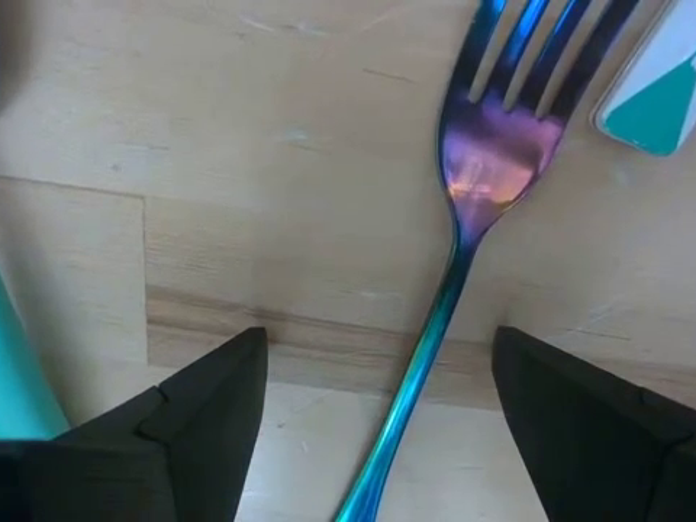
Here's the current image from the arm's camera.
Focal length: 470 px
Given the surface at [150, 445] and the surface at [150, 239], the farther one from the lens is the surface at [150, 239].
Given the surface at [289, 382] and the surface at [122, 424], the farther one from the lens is the surface at [289, 382].
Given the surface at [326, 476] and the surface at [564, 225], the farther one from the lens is the surface at [326, 476].
